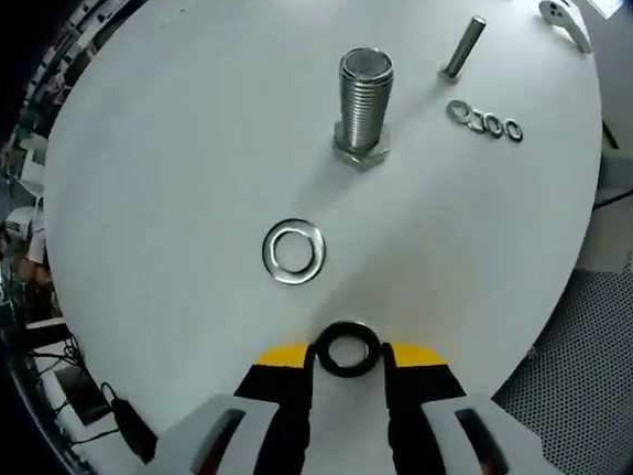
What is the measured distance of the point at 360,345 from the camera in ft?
0.402

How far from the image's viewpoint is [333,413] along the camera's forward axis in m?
0.122

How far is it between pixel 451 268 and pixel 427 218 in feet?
0.107

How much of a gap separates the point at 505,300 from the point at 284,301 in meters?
0.141

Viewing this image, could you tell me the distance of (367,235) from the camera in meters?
0.126

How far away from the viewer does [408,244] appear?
0.122 metres

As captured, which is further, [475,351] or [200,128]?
[200,128]

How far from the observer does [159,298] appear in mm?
145

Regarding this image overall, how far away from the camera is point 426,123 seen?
12.4 centimetres

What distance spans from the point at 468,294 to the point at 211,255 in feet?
0.528

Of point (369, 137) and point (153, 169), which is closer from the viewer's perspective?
point (369, 137)

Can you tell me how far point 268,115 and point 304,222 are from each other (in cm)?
7.9

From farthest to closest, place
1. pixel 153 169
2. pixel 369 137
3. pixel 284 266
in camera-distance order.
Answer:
pixel 153 169 > pixel 284 266 > pixel 369 137

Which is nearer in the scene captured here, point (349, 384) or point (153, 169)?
point (349, 384)

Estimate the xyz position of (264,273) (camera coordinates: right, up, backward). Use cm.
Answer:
(-3.0, -2.1, -13.3)

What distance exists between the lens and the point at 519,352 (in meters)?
0.104

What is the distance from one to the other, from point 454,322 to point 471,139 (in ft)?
0.390

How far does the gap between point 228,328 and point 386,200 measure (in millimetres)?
126

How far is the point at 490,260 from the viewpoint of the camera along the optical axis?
0.113 metres

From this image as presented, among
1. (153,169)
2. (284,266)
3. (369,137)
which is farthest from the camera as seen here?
(153,169)

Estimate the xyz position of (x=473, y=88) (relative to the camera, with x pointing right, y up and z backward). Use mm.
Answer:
(114, 115, -120)

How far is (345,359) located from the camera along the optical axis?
0.123 m

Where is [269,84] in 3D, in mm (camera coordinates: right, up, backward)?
(-38, 111, -142)
